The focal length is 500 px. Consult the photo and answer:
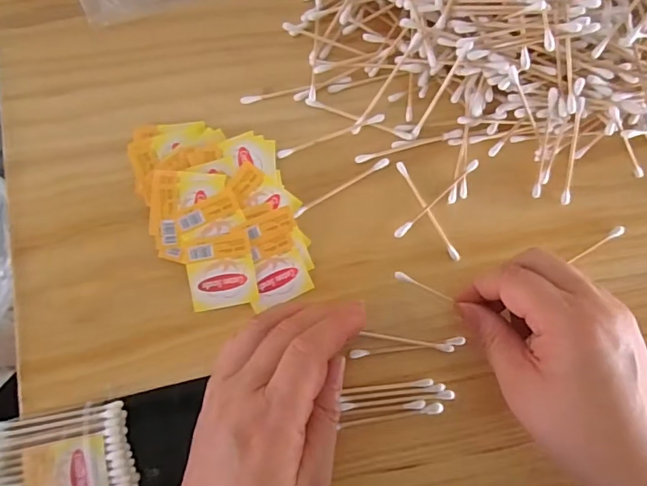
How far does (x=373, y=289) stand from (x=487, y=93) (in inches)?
5.46

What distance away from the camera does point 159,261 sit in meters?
0.306

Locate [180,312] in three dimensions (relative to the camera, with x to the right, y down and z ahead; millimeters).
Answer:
(-86, 41, 304)

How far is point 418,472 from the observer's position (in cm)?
30.2

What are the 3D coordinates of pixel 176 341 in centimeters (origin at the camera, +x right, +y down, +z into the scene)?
(-8.8, 5.8, 30.5)

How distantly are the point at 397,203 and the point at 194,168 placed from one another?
0.128 m

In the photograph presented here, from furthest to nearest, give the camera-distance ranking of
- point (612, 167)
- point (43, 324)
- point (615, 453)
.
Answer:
point (612, 167) → point (43, 324) → point (615, 453)

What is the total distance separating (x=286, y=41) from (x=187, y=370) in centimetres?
21.6

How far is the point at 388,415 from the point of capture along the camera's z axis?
0.303 m

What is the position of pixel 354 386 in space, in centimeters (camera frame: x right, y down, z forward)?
(1.9, 8.4, 30.1)

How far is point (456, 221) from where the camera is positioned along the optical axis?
31.6cm

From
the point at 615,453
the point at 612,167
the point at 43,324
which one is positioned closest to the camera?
the point at 615,453

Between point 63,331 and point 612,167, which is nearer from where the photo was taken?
point 63,331

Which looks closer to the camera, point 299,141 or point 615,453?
point 615,453

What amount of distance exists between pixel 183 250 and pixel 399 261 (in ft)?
0.432

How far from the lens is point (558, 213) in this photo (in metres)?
0.325

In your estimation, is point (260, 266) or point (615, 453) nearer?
point (615, 453)

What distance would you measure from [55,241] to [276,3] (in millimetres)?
204

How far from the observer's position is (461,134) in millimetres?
314

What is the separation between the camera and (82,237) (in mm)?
303

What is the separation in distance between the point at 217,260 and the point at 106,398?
100 millimetres

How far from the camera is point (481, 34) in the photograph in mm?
280

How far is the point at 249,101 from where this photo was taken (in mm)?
314
